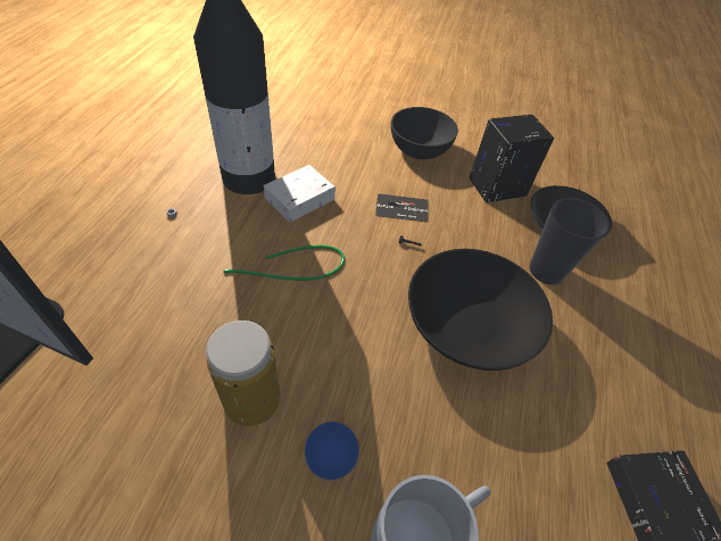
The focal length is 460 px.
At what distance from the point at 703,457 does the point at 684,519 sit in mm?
107

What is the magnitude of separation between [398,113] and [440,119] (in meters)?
0.083

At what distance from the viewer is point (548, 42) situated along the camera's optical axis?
1.197 m

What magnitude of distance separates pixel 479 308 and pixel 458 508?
281 millimetres

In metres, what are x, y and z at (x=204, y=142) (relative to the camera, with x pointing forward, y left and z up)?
(0.823, 0.281, 0.231)

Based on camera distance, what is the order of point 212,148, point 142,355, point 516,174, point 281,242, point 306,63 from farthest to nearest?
point 306,63 → point 212,148 → point 516,174 → point 281,242 → point 142,355

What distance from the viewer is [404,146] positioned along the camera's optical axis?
31.42 inches

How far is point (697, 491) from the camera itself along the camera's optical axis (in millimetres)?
477

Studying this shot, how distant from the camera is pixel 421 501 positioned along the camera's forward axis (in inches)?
18.60

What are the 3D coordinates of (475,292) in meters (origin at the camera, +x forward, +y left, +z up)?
(0.649, -0.164, -0.031)

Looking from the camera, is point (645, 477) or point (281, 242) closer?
point (645, 477)

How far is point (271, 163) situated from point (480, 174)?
1.151 feet

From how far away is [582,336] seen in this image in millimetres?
622

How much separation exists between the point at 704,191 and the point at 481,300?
546 mm

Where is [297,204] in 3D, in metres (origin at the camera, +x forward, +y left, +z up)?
(0.701, 0.097, 0.102)

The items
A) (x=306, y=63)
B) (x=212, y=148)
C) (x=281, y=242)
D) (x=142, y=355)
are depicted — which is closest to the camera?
(x=142, y=355)

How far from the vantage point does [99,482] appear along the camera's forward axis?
46.5cm

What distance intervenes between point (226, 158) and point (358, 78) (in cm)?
44.5

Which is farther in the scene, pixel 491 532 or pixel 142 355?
pixel 142 355

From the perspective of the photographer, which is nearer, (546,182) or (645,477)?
(645,477)

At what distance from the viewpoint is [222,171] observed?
729 millimetres

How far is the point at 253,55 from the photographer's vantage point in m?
0.585

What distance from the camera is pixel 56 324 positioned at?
33.7 cm
